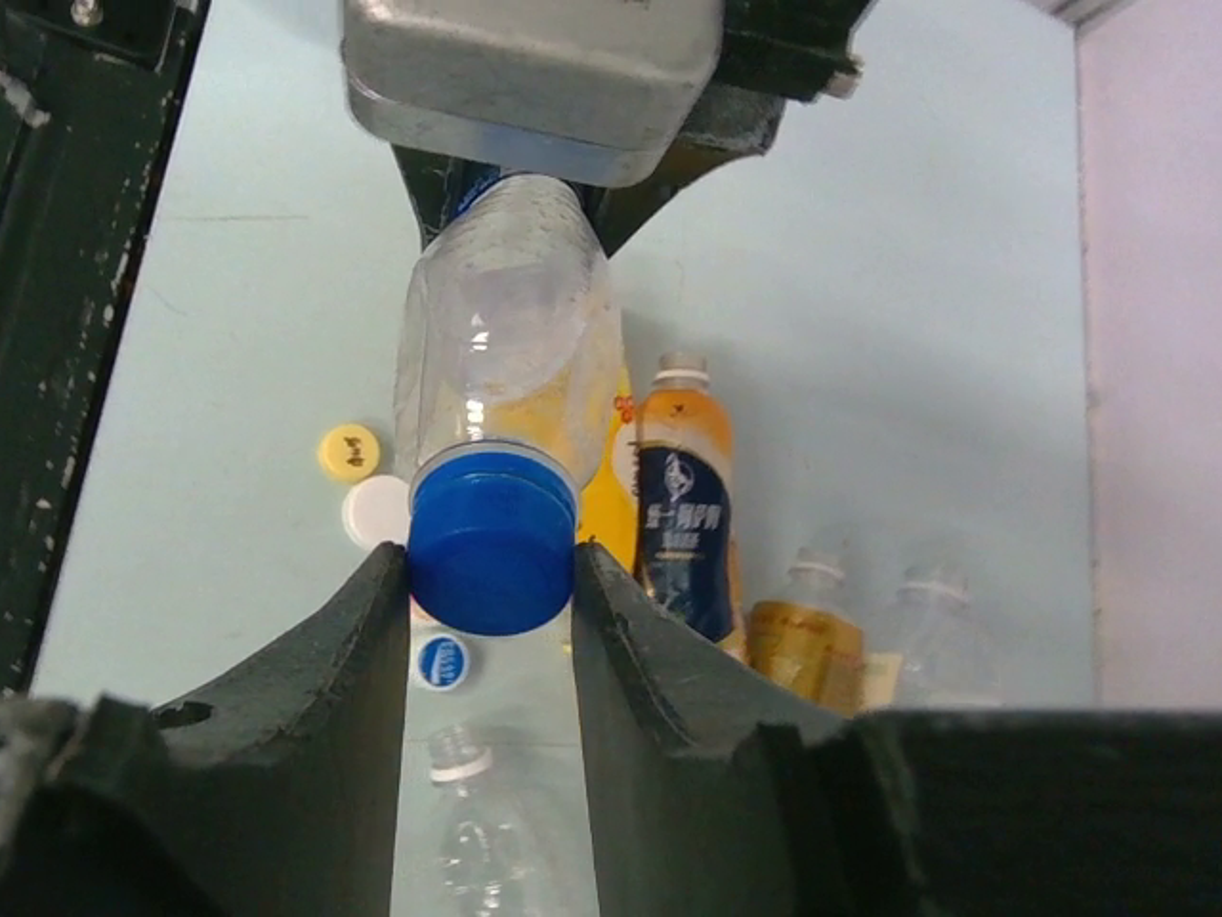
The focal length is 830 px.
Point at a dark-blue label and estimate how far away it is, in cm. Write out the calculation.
Position in the image: (680, 486)
Edges: (639, 545), (728, 541)
Size in pixels = sqrt((728 - 639)^2 + (545 - 541)^2) = 89 px
Real size ≈ 4.7 cm
Distance from the camera = focal length * real size / size in pixels = 830 * 4.7 / 89 = 43.8 cm
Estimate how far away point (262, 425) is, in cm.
41.5
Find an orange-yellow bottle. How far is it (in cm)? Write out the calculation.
Position in the image: (686, 434)
Edges: (640, 510), (729, 504)
Size in pixels = sqrt((729 - 640)^2 + (510 - 504)^2) = 89 px
Real size ≈ 4.7 cm
Distance from the camera = focal length * real size / size in pixels = 830 * 4.7 / 89 = 43.8 cm
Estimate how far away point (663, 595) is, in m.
0.433
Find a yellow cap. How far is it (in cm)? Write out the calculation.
Position in the image: (348, 447)
Edges: (317, 453), (379, 453)
Size in pixels = 379 - 317 = 62 px
Real size ≈ 3.1 cm
Distance from the camera = focal length * real size / size in pixels = 830 * 3.1 / 62 = 41.5 cm
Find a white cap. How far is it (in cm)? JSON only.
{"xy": [377, 497], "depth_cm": 42.2}
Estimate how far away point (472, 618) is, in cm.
14.3
